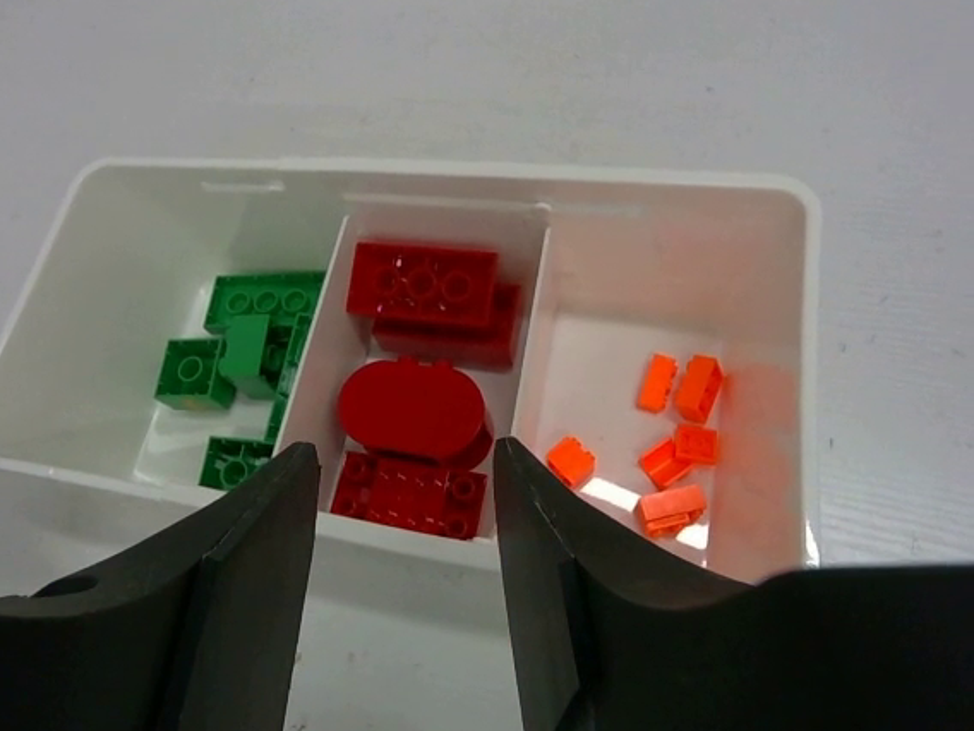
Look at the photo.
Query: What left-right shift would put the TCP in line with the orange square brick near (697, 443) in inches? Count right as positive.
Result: 4.6
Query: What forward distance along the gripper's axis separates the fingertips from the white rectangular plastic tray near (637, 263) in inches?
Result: 5.0
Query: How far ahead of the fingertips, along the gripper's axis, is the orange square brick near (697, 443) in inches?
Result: 2.9
